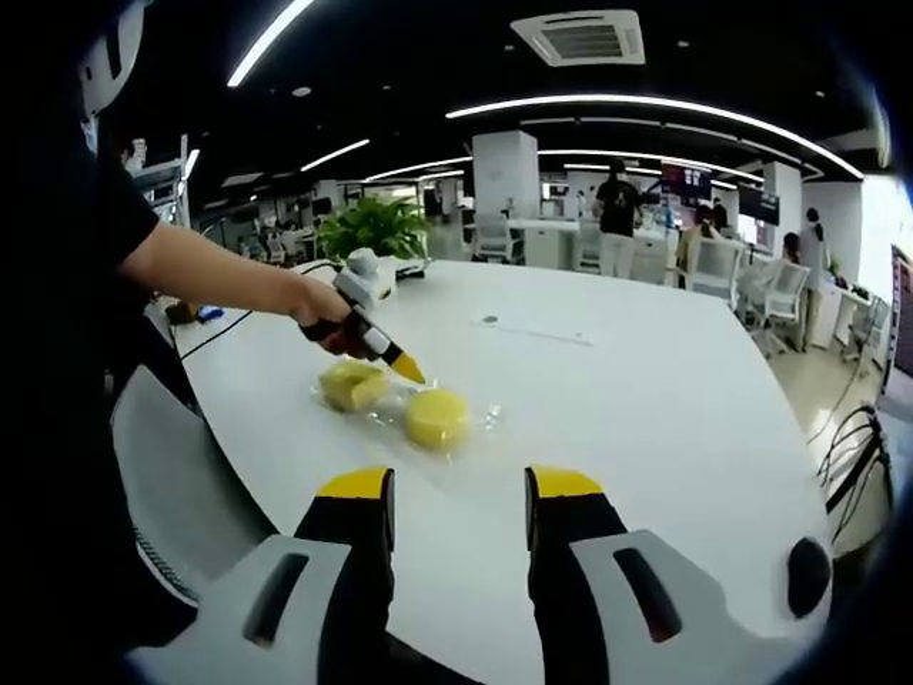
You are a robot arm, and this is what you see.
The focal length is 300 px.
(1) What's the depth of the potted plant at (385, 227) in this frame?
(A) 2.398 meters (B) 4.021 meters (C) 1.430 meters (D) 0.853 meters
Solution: (D) 0.853 meters
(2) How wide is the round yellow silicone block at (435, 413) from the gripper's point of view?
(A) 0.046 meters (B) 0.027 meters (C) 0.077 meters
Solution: (C) 0.077 meters
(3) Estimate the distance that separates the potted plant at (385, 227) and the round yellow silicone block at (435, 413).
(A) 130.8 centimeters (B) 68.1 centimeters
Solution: (B) 68.1 centimeters
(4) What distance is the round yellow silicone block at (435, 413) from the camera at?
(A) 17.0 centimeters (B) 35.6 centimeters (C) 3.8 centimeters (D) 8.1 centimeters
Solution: (B) 35.6 centimeters
